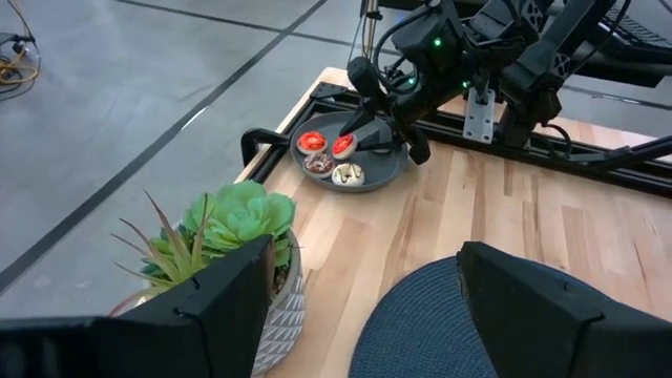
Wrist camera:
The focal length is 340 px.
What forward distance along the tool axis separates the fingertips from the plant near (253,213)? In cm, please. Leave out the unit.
18
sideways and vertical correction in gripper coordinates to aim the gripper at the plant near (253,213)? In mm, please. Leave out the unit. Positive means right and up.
(-85, -63)
